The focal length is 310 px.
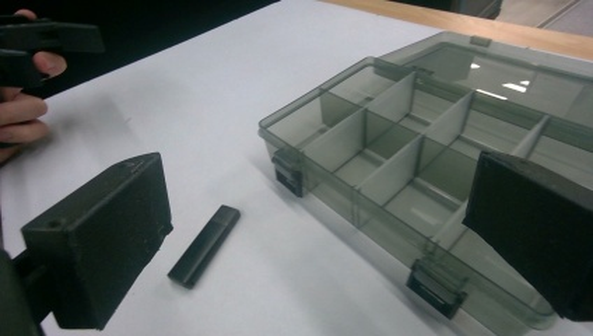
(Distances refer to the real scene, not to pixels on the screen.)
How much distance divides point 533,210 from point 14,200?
36.8 centimetres

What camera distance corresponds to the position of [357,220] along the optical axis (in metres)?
0.188

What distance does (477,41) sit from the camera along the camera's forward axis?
13.11 inches

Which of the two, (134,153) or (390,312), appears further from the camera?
(134,153)

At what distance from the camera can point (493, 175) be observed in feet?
0.247

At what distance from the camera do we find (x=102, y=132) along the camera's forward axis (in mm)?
329

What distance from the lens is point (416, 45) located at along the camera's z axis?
1.160 feet

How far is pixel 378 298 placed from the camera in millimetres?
169

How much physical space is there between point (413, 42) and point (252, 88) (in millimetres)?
202

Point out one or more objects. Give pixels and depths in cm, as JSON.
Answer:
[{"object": "stick", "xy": [204, 245], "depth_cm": 19.9}]

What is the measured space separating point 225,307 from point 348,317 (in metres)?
0.071

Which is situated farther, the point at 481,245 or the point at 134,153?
the point at 134,153

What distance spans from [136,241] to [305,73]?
316mm

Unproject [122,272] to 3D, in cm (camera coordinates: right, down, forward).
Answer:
(-3.8, 2.3, 6.6)

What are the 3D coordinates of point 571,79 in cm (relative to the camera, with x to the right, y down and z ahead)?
(25.3, -8.2, 27.8)

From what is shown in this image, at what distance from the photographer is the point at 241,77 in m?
0.371

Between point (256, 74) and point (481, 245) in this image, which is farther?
point (256, 74)

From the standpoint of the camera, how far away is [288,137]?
0.829ft
